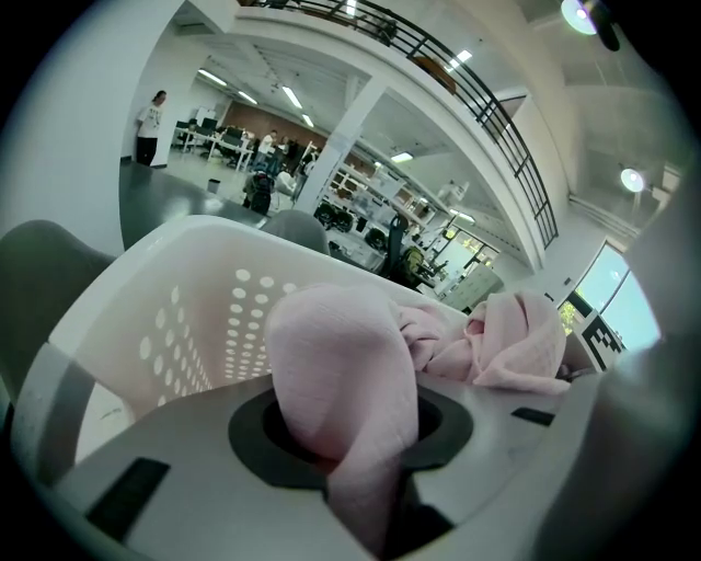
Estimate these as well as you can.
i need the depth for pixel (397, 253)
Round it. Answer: Somewhere near 171 cm.
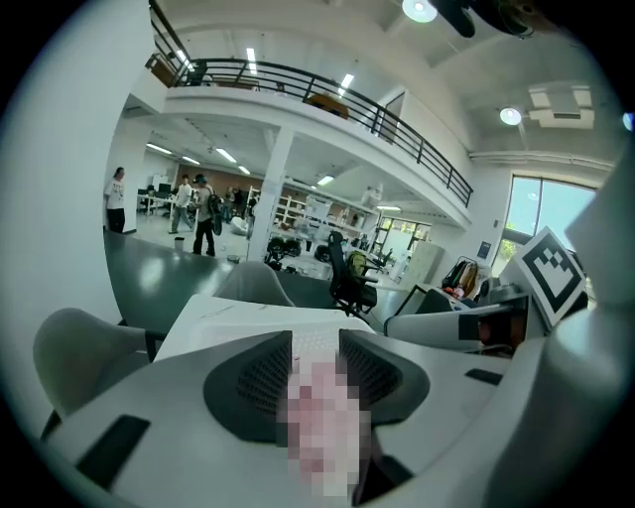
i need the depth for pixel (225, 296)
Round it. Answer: Somewhere near 76 cm.
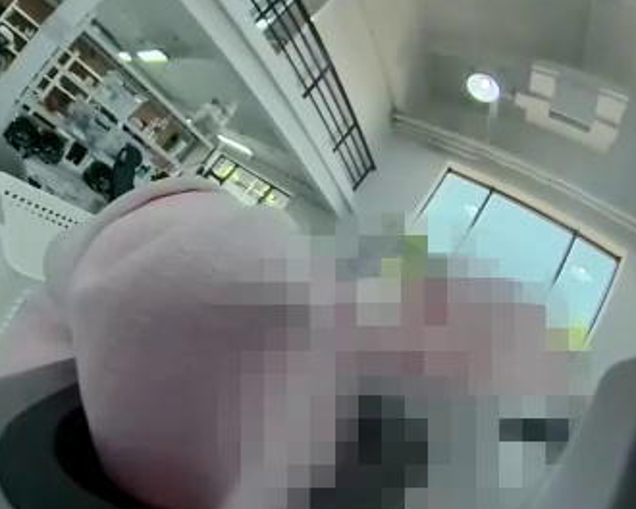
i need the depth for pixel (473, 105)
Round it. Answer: Somewhere near 563 cm.
